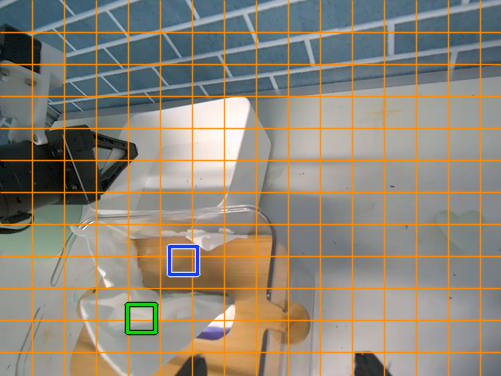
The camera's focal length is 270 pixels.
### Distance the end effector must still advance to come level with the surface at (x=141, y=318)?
5.5 centimetres

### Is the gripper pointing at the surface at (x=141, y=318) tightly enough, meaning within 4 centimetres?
no

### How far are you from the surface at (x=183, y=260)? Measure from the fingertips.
14.2 centimetres

